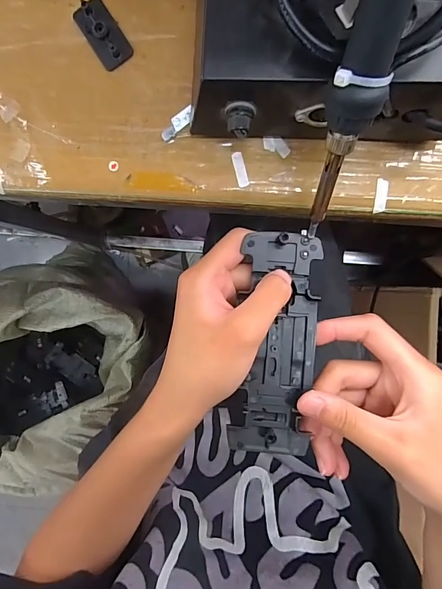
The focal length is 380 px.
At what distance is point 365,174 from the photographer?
21.9 centimetres

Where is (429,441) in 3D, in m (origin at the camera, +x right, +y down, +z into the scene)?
(0.105, 0.074, 0.200)

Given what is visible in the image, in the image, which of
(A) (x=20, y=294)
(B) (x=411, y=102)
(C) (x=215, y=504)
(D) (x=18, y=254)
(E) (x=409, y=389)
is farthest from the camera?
(D) (x=18, y=254)

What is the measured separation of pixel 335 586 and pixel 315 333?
204 millimetres

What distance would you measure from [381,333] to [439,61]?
0.435 ft

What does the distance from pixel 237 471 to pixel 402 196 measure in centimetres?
28.3

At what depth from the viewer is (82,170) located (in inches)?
8.86

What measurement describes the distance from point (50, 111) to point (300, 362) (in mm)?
215

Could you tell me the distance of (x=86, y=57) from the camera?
21.9 centimetres

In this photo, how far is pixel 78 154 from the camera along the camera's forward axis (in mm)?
224

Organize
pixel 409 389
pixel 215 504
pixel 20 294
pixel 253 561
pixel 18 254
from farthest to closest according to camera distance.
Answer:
pixel 18 254 → pixel 20 294 → pixel 215 504 → pixel 253 561 → pixel 409 389

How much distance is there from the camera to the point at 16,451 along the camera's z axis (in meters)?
0.533

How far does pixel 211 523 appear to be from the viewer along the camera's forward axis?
333 millimetres

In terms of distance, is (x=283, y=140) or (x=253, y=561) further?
(x=253, y=561)

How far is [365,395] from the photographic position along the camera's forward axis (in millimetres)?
236

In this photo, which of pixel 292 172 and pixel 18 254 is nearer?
pixel 292 172

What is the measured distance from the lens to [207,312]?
0.676ft

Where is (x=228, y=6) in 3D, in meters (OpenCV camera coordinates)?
(0.003, -0.129, 0.165)

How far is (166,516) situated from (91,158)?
0.272 meters

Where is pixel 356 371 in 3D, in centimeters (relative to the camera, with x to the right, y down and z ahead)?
(7.9, 4.5, 22.7)

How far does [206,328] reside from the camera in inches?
8.03

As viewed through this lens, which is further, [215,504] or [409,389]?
[215,504]

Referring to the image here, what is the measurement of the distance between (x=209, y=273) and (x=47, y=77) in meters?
0.158
